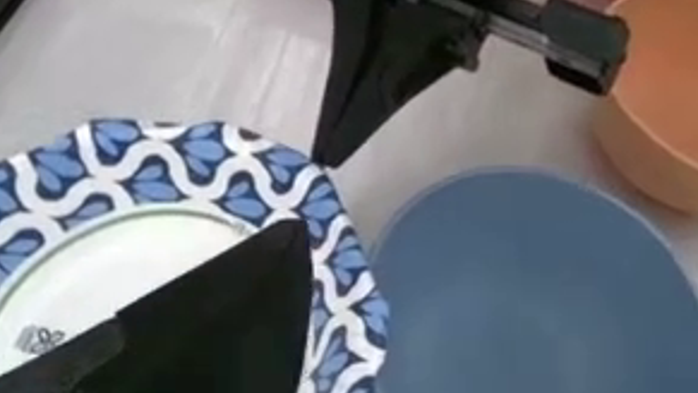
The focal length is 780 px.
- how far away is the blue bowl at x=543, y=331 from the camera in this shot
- 38.4 centimetres
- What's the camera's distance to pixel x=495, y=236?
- 37.6 centimetres
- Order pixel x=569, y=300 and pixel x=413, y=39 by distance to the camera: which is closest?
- Pixel x=413, y=39
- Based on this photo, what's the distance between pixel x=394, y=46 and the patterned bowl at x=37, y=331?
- 18.5 centimetres
